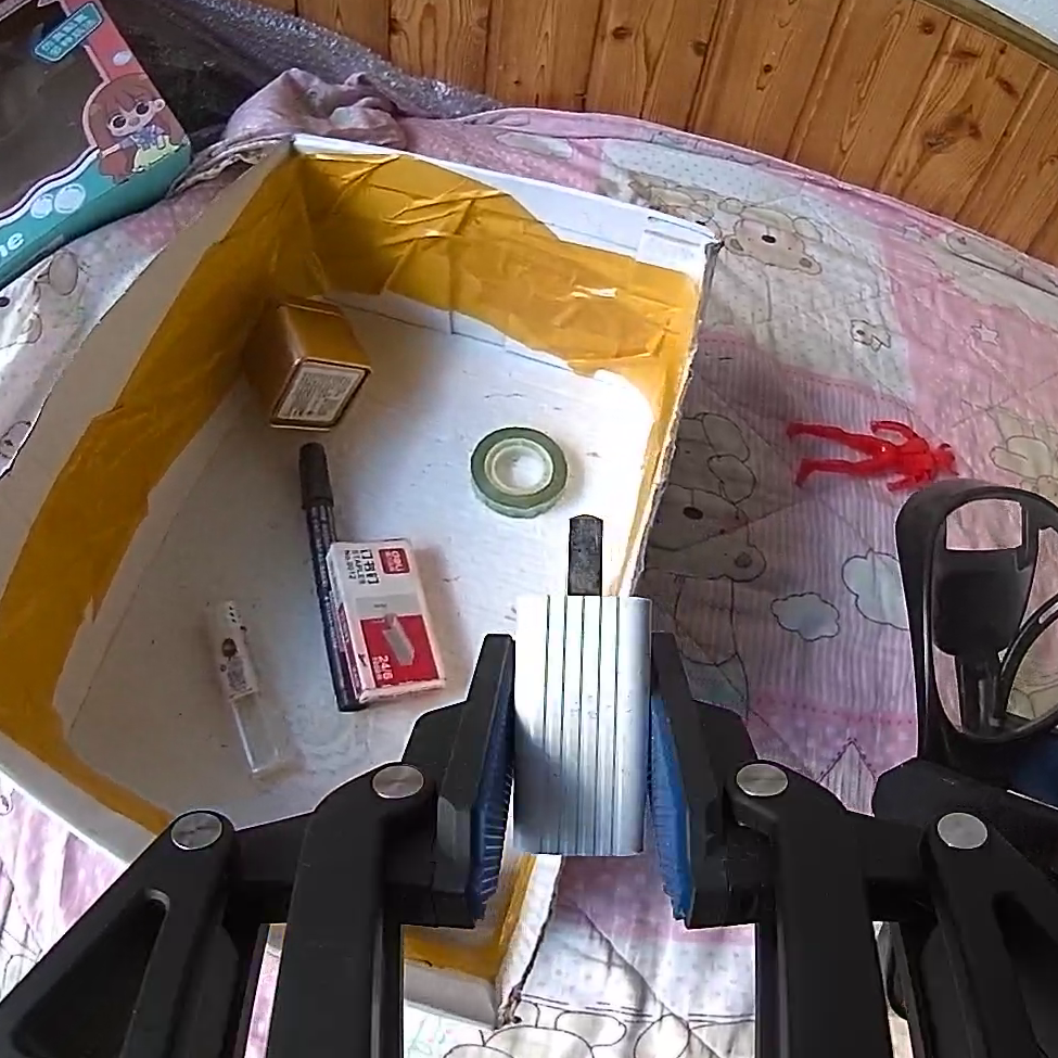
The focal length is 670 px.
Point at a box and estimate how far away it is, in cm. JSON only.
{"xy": [308, 369], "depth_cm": 29.8}
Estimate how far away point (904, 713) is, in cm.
30.0
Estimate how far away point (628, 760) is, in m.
0.099
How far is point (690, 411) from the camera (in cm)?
38.3
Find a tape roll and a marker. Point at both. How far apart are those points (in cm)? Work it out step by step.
Tape roll: at (520, 472), depth ≈ 34.0 cm
Marker: at (315, 472), depth ≈ 31.4 cm
Difference across the image ≈ 10.1 cm
Depth difference = 34.0 − 31.4 = 2.6 cm
Distance = √(difference across the image² + depth difference²) = √(10.1² + 2.6²) = 10.4 cm
